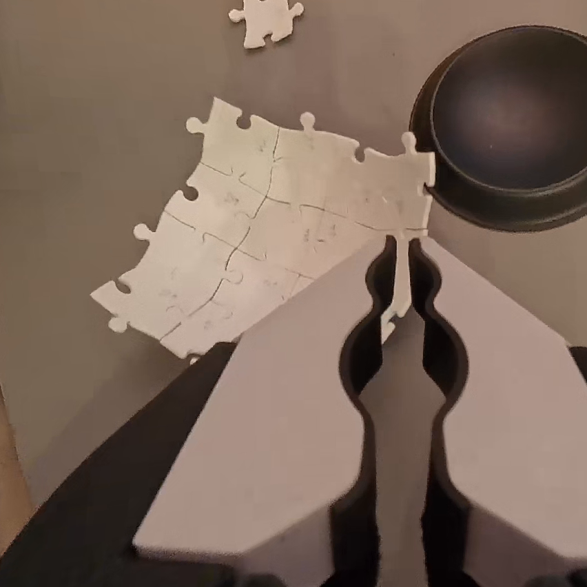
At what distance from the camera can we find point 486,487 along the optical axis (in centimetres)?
6.7

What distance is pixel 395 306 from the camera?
0.192 metres

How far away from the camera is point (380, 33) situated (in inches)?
9.68

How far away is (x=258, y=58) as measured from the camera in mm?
267

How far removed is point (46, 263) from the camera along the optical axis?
0.276 meters

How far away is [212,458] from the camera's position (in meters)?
0.078

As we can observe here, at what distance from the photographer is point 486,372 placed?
0.279 ft

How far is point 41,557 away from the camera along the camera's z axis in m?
0.070

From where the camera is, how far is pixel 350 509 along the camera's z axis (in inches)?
2.73
